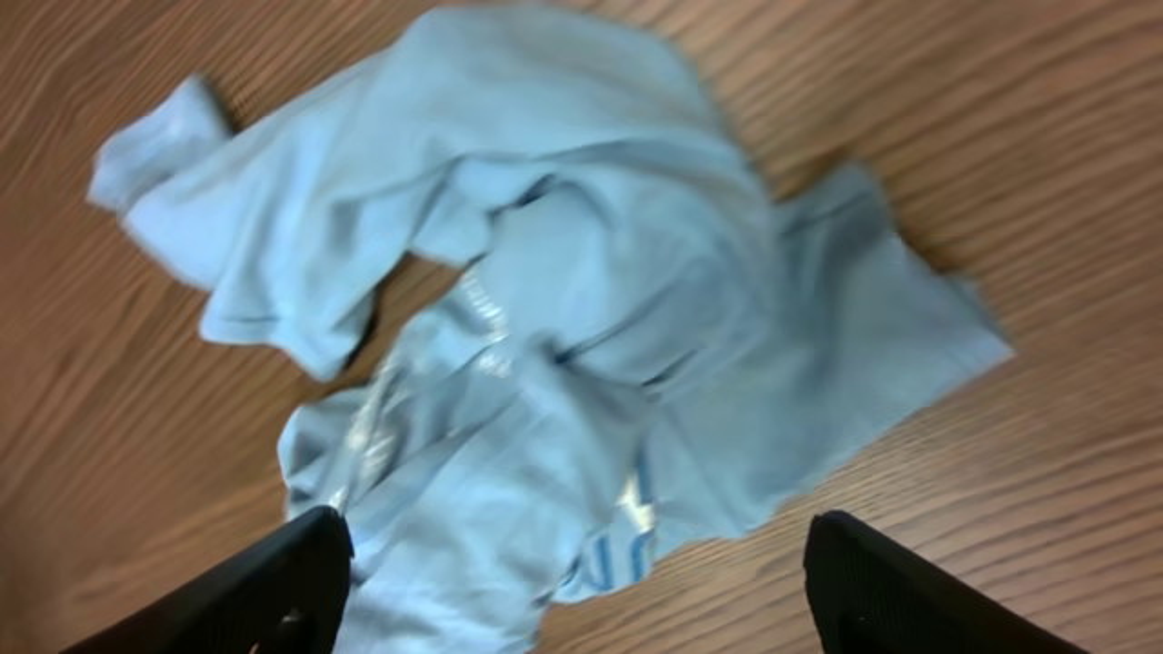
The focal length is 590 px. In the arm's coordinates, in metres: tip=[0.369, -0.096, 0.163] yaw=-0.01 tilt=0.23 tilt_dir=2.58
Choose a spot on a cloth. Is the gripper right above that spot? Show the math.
Cloth: at (684, 335)
Going straight down, the gripper lands at: (651, 306)
Gap right in the image ≈ 0.012 m
Gap up in the image ≈ -0.012 m
Image right, in the arm's axes = (cos(yaw), sin(yaw)) = (cos(-0.01), sin(-0.01)) = (1.000, -0.010)
Image up, in the arm's axes = (-sin(yaw), cos(yaw)) = (0.010, 1.000)
Move = gap right × image right + gap up × image up = 0.012 × (1.000, -0.010) + (-0.012) × (0.010, 1.000) = (0.012, -0.012) m
Target = tip + move = (0.369, -0.096) + (0.012, -0.012) = (0.381, -0.108) m
Length of the move = √(0.012² + (-0.012)²) = 0.017 m
Lined up (within 0.02 m)? 0.017 < 0.02, so yes
